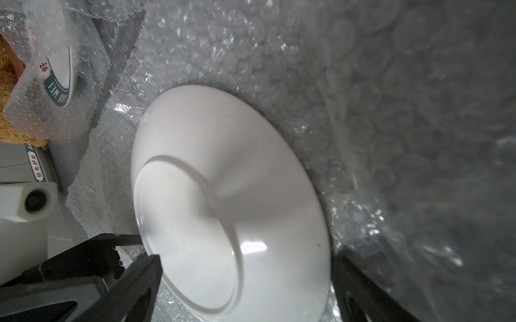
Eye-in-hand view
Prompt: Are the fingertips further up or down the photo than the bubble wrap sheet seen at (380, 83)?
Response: down

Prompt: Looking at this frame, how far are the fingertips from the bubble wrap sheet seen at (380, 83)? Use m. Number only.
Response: 0.096

